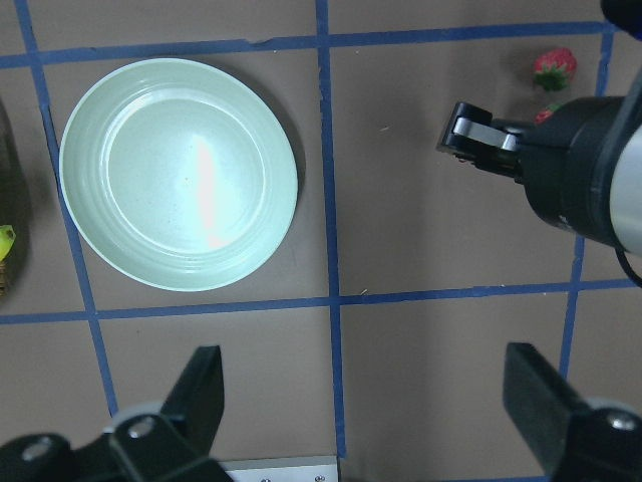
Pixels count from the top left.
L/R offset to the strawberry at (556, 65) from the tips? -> Right 6.4 in
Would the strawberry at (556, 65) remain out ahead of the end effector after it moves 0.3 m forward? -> No
